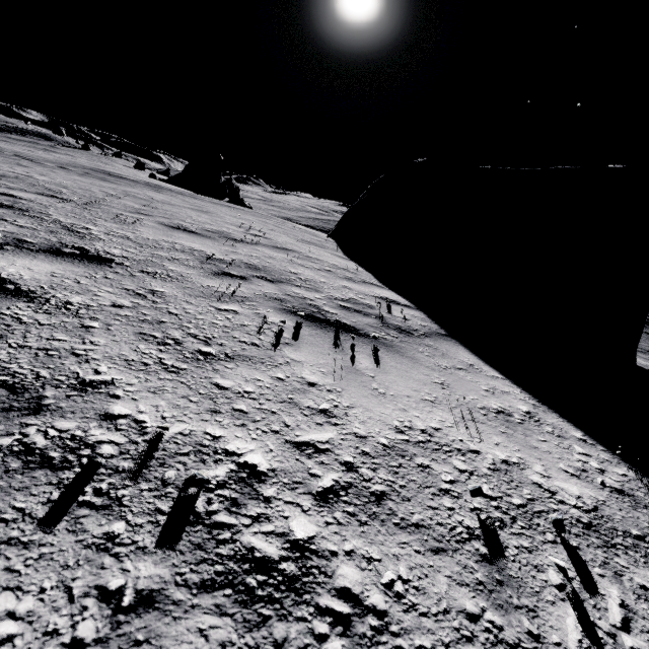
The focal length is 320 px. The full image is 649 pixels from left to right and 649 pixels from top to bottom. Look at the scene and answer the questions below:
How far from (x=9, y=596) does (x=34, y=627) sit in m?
0.09

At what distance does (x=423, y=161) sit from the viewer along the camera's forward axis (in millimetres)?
13992

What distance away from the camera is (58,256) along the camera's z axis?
8.98 ft

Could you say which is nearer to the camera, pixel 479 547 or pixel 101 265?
pixel 479 547

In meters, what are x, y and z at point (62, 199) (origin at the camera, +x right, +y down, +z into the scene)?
(-4.58, -2.19, 5.67)

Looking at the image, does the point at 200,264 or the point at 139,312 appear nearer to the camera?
the point at 139,312

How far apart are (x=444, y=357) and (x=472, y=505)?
6.22 ft

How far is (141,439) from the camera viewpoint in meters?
1.13

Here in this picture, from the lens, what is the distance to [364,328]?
321cm

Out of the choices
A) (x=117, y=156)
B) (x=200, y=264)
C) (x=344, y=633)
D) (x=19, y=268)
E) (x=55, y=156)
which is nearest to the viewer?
(x=344, y=633)

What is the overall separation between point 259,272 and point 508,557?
3.67m

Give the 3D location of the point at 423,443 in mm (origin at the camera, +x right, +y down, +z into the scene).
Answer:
(482, 581, 1583)

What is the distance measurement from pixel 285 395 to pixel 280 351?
0.54 meters

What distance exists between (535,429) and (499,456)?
64 centimetres

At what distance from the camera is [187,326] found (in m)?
2.13

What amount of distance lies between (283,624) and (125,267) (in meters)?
3.03

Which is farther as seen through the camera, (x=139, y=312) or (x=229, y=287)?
(x=229, y=287)

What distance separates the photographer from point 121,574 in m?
0.74

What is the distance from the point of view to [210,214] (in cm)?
898

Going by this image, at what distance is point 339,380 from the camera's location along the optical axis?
77.9 inches

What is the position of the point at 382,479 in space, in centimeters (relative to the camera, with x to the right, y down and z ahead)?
(23, 61, 127)

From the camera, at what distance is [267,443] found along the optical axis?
1.28m

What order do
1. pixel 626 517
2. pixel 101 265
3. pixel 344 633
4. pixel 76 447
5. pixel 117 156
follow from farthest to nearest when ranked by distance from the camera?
pixel 117 156
pixel 101 265
pixel 626 517
pixel 76 447
pixel 344 633
